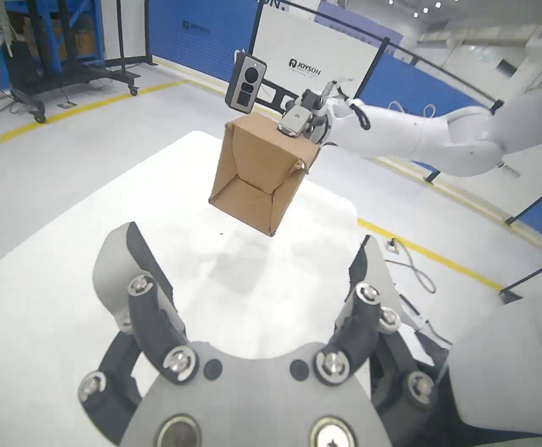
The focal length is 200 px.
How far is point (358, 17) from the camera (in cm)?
224.3
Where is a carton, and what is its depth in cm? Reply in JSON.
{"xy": [258, 178], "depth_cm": 18.4}
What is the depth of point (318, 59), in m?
2.263
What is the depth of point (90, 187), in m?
1.110
